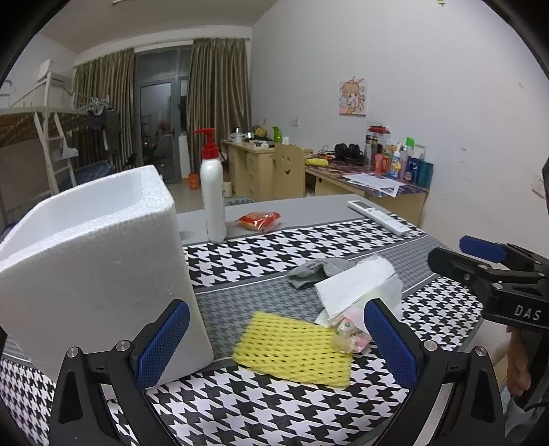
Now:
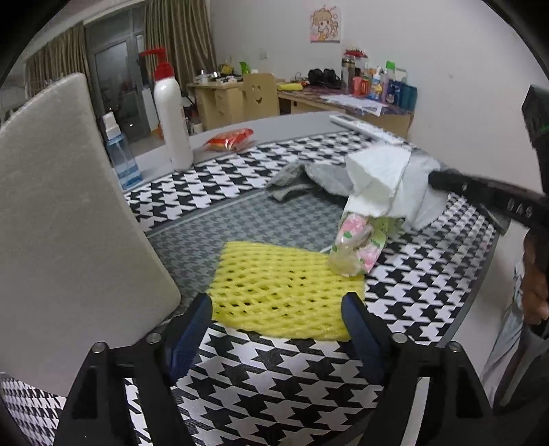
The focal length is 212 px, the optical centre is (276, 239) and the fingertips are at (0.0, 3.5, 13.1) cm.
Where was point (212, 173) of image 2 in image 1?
[242, 250]
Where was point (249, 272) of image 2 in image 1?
[269, 337]
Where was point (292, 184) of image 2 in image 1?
[310, 277]
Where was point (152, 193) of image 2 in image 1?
[188, 257]
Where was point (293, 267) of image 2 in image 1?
[302, 337]
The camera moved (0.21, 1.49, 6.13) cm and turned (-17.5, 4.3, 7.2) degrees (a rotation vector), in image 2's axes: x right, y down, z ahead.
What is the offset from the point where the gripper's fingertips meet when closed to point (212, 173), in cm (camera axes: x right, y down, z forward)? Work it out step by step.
Same point in image 1: (242, 250)
Lens distortion: too large to triangulate
Depth ≈ 27.9 cm
Right of the camera ≈ -8.9 cm
Down from the camera ≈ -9.3 cm
Offset = (right, down, depth) - fingertips = (-8.9, -9.3, 27.9) - (0.0, 3.5, 13.1) = (-8.9, -12.8, 14.8) cm
Between the fingers? no
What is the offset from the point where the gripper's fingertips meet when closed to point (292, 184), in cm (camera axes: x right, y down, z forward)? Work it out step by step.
Same point in image 1: (310, 277)
Lens distortion: too large to triangulate
Depth ≈ 21.9 cm
Right of the camera = (x - centre x) · depth / focal length = (292 - 276) · 21.9 / 212 = 1.7 cm
Down from the camera = (y - centre y) · depth / focal length = (184 - 239) · 21.9 / 212 = -5.7 cm
Offset = (right, down, depth) - fingertips = (1.7, -5.7, 21.9) - (0.0, 3.5, 13.1) = (1.7, -9.2, 8.8) cm
Between the fingers? no
